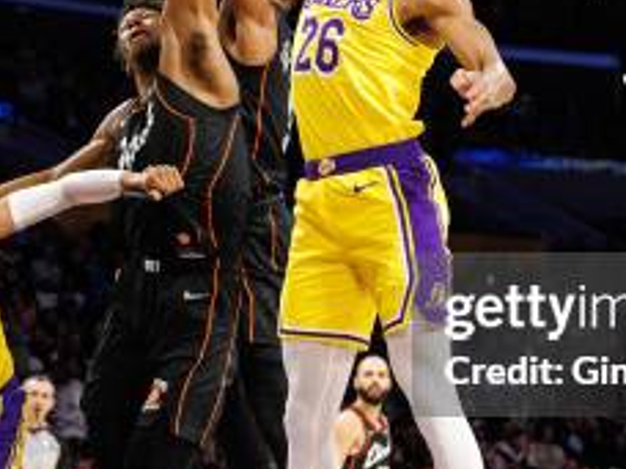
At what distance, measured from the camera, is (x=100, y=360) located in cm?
818

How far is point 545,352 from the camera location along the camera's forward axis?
65.5 feet

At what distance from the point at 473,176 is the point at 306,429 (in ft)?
106

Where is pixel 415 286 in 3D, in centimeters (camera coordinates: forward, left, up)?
(751, -35, -18)

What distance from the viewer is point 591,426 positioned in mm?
28364

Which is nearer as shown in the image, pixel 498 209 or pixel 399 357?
pixel 399 357

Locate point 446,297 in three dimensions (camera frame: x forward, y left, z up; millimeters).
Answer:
(7527, -450, -213)

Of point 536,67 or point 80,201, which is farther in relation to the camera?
point 536,67

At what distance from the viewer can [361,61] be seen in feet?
24.6

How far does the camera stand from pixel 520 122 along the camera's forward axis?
43649 millimetres

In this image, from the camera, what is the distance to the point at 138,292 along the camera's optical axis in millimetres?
8127

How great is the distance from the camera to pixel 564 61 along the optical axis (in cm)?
4725

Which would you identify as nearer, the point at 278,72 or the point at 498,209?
the point at 278,72

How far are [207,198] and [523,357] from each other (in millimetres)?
12110

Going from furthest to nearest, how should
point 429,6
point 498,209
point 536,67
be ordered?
point 536,67
point 498,209
point 429,6

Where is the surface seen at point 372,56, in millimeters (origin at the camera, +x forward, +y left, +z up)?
(7516, -201, 606)

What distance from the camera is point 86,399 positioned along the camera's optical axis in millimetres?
8153

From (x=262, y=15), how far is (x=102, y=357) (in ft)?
4.57

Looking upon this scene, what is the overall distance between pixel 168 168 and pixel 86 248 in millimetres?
21976

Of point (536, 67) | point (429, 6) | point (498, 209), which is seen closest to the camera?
point (429, 6)

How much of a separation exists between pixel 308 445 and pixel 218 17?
164 cm

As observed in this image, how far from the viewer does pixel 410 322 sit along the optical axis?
24.6 feet

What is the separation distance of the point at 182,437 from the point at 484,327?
12472 millimetres
